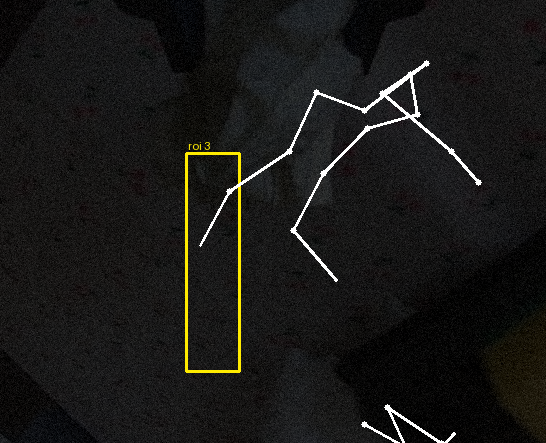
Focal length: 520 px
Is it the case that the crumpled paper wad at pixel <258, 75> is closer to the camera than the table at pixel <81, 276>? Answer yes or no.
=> yes
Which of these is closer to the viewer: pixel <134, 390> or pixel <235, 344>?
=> pixel <235, 344>
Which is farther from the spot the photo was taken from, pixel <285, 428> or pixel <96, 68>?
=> pixel <285, 428>
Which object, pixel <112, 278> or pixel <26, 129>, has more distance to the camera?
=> pixel <112, 278>
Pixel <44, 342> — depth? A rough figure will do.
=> 0.36 metres
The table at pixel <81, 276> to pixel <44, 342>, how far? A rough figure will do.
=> 0.11 metres
